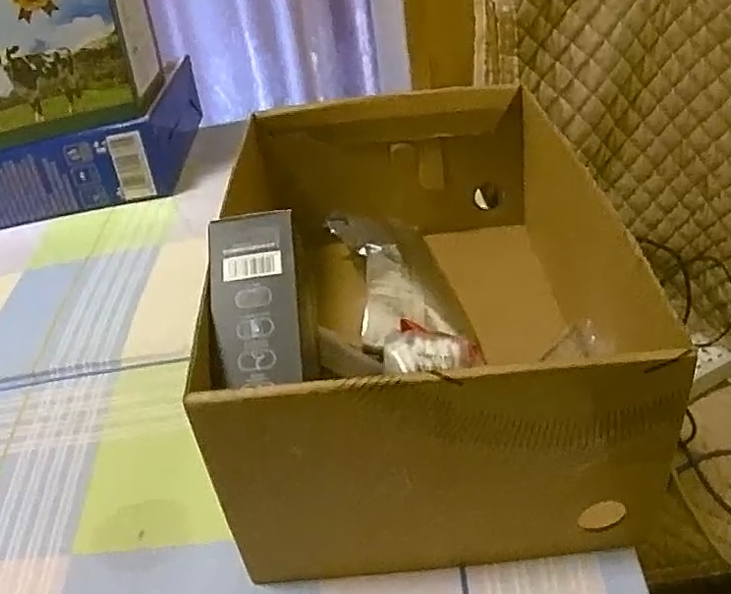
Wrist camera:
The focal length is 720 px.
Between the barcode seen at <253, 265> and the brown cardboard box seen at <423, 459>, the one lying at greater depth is the barcode.
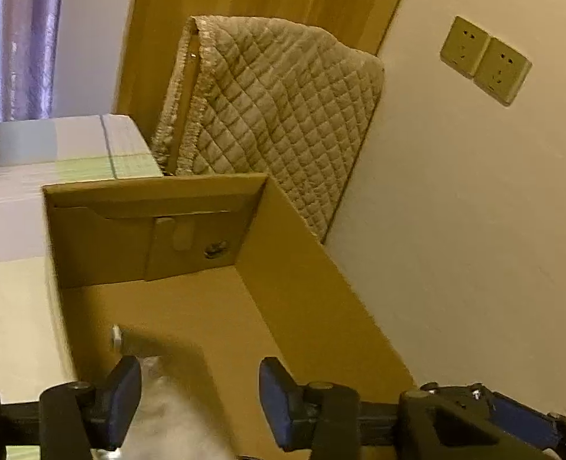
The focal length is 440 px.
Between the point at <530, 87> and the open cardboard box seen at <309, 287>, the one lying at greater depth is the point at <530, 87>.
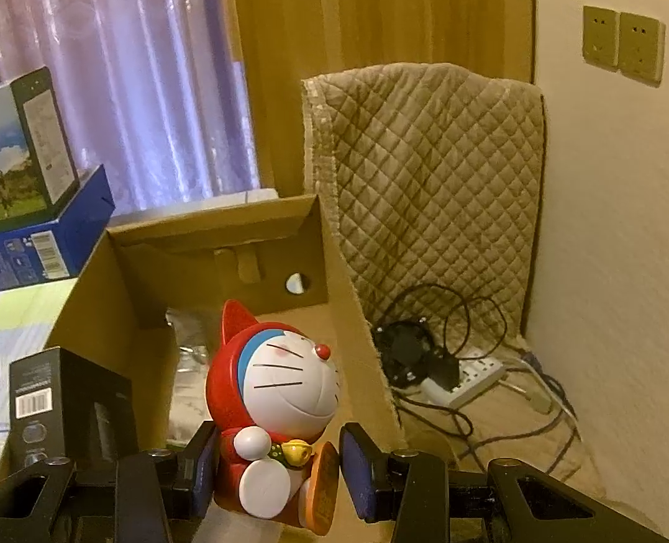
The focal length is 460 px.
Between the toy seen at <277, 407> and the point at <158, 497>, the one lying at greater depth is the toy seen at <277, 407>.
